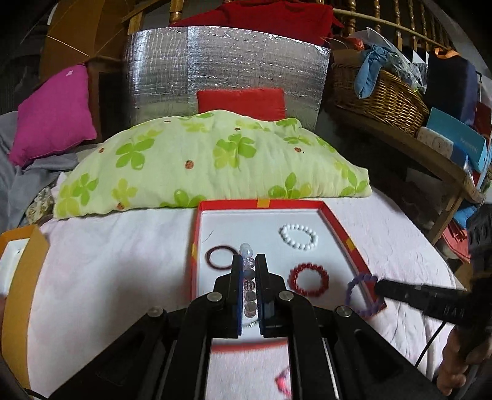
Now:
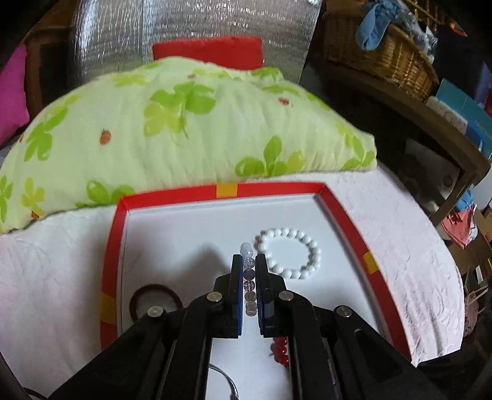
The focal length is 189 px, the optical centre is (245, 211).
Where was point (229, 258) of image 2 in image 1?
[264, 237]
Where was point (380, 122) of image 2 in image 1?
[384, 156]
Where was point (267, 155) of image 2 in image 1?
[287, 184]
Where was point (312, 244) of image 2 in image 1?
[312, 234]
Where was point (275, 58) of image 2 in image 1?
[295, 106]
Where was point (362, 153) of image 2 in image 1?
[356, 182]
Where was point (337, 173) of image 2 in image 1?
[337, 198]
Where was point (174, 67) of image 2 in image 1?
[222, 119]
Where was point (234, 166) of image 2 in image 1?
[267, 190]
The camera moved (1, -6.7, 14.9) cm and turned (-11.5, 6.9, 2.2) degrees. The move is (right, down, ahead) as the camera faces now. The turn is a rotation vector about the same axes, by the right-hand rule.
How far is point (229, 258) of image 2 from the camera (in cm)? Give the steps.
Same point in image 1: (264, 237)
Lens distortion: small
Corrected for the turn = (264, 237) rotated by (11.5, -6.9, -2.2) degrees = (241, 199)
Disparity in y = 199 - 258 = -59 px
Pixels from centre = 199 - 211 = -12 px
Depth = (focal length * move down - pixels from centre * move ahead) / disparity = (189 * (-6.7) - (-12) * 14.9) / (-59) = (-1266.3 - (-178.8)) / (-59) = -1087.5 / (-59) = 18.4 cm
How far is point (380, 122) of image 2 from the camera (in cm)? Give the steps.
Same point in image 1: (384, 156)
Lens distortion: too large to triangulate
Depth ~ 65.3 cm
